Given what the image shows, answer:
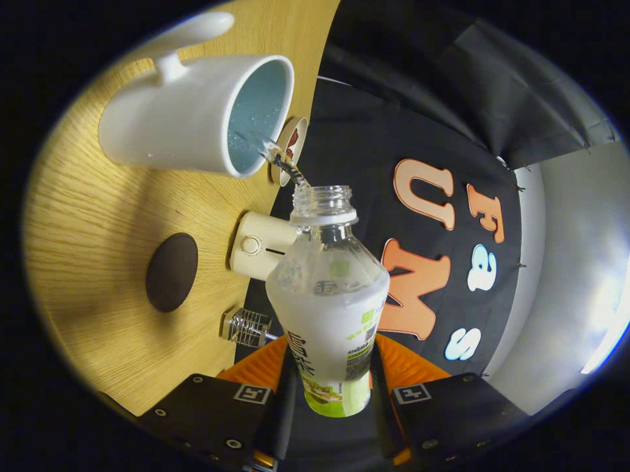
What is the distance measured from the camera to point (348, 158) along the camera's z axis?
2.264 feet

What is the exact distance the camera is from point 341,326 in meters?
0.079

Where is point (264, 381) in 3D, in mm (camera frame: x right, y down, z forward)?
(-26, 78, 77)

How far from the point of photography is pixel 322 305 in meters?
0.076

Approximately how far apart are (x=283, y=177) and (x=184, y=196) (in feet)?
1.072

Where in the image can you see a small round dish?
[289, 147]

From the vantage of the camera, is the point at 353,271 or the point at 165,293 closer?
the point at 353,271

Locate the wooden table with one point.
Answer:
(93,216)

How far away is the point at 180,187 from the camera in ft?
0.576

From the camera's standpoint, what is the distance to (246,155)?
0.106 m

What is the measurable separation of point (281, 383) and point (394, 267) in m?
0.618

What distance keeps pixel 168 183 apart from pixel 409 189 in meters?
0.738

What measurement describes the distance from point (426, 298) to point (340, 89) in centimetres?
105.1

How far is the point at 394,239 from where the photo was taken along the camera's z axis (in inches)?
25.84

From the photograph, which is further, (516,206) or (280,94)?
(516,206)

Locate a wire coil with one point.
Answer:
(245, 326)

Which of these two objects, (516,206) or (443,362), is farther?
(516,206)

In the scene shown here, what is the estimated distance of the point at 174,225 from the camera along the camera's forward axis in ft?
0.598

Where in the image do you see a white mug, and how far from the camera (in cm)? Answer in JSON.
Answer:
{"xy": [191, 118], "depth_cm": 5.6}

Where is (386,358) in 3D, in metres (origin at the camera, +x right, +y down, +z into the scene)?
(0.038, 0.077, 0.095)

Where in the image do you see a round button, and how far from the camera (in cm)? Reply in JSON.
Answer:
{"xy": [257, 246], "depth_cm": 32.4}

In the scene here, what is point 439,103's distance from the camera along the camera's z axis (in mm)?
714

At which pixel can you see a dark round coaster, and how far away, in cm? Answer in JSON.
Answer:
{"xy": [171, 271], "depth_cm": 18.3}
